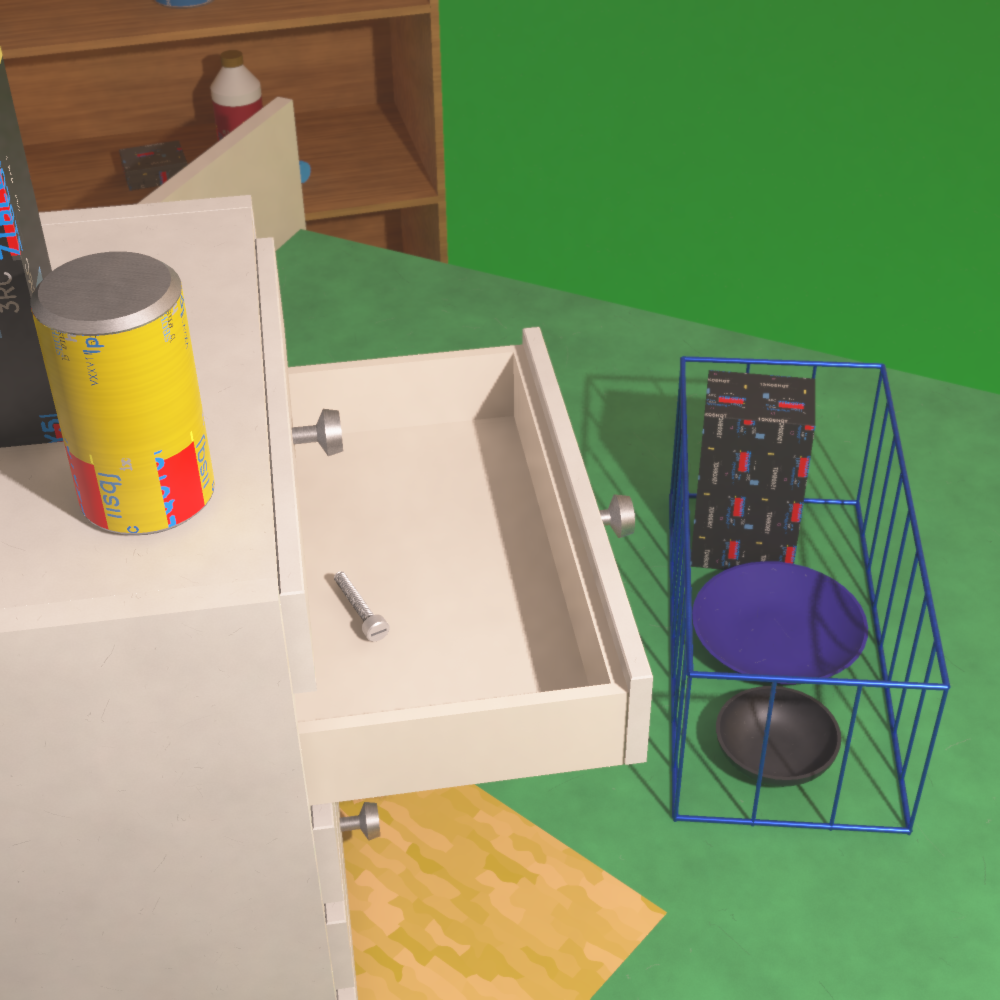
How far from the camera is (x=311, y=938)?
85.8 centimetres

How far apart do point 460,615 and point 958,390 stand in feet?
2.799

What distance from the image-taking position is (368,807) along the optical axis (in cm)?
109.6

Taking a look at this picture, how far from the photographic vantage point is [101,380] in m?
0.664

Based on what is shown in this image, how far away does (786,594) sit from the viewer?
1.345 metres

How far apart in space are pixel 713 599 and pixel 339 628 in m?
0.494

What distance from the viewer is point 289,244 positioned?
1.838 meters

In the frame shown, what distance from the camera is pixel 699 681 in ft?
4.192

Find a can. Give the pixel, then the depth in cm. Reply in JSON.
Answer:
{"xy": [125, 390], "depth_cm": 67.0}

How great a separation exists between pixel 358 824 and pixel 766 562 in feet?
1.509

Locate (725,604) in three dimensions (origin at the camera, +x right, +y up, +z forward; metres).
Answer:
(0.198, -0.092, 1.333)

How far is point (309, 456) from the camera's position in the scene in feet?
3.465

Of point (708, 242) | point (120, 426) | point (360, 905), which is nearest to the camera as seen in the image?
point (120, 426)

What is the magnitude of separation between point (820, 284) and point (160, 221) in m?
2.106

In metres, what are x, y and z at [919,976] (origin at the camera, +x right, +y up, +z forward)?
(0.293, -0.333, 1.060)

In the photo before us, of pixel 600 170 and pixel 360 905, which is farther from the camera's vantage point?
pixel 600 170

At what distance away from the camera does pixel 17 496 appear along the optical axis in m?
0.751

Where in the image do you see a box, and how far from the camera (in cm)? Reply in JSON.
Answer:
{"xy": [752, 468], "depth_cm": 130.4}

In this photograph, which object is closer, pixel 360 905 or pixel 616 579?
pixel 616 579
